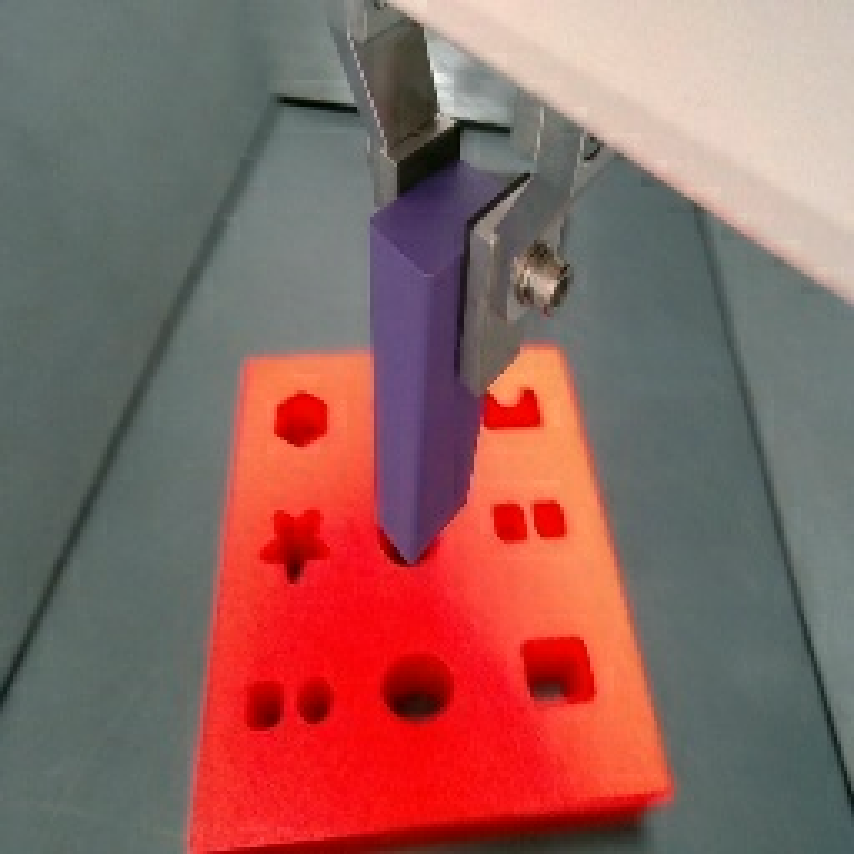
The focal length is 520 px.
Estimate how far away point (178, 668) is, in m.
0.316
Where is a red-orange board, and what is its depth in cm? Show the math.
Position in the image: (495, 682)
Opposite edges: (217, 605), (620, 592)
Size in the image = √((620 - 217)² + (605 - 592)²) = 403 px
Physical size ≈ 22.6 cm
Distance from the camera = focal length × physical size / size in the image = 520 × 22.6 / 403 = 29.2 cm
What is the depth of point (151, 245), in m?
0.449
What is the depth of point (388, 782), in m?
0.248
